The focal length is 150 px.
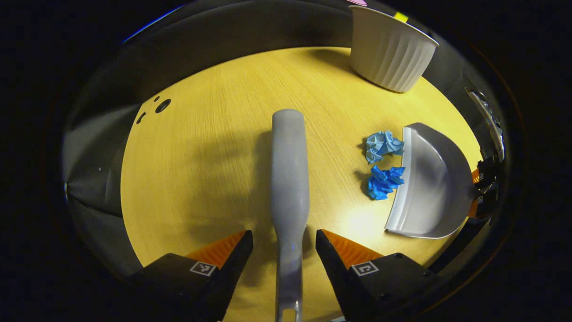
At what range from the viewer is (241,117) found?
7.94 inches

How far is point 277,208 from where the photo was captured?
11.0 cm

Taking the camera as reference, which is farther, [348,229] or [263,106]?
[263,106]

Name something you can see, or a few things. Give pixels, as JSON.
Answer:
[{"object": "broom", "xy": [289, 181]}]

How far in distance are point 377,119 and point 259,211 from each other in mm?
236

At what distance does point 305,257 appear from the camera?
0.446 ft

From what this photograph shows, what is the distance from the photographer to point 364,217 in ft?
0.50

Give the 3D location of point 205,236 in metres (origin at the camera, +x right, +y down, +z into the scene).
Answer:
(-0.098, 0.104, 0.141)

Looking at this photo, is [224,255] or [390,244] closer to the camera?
[224,255]

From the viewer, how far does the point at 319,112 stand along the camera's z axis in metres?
0.21

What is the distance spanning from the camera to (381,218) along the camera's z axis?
150mm

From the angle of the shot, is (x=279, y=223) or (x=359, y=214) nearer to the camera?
(x=279, y=223)

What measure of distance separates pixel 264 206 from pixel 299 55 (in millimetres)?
381

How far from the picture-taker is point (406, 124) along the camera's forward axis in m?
0.20

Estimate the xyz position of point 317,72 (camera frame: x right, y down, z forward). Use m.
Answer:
(0.063, -0.203, 0.248)

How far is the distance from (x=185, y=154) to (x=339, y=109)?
24.2 centimetres

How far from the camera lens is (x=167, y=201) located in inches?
6.04

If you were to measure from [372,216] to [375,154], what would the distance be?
90mm
